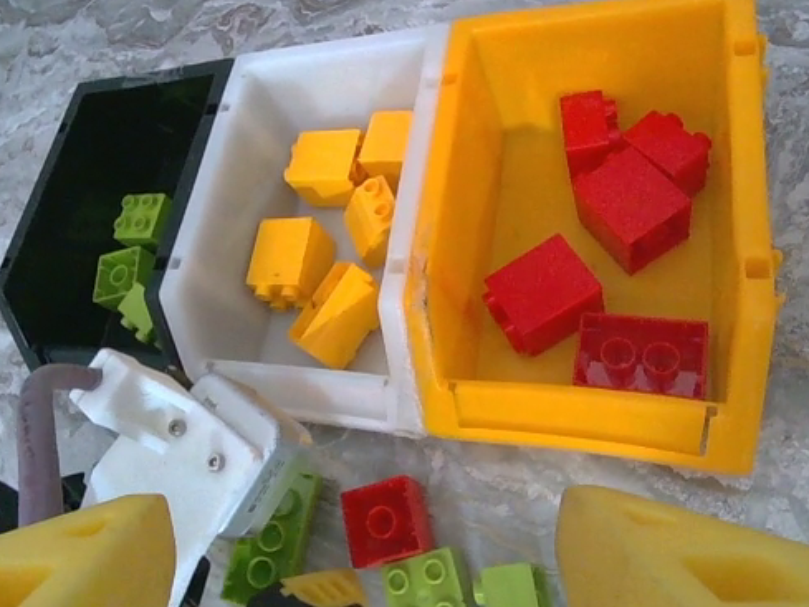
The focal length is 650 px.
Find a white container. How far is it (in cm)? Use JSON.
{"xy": [287, 93], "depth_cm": 35.3}
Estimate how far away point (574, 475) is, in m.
0.270
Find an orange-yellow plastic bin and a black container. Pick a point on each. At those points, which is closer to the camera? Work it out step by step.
Orange-yellow plastic bin: at (680, 52), depth ≈ 27.1 cm
Black container: at (133, 134), depth ≈ 42.4 cm
Comparison: 27.1 < 42.4
Closer to the camera: orange-yellow plastic bin
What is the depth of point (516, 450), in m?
0.284
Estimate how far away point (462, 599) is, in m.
0.250
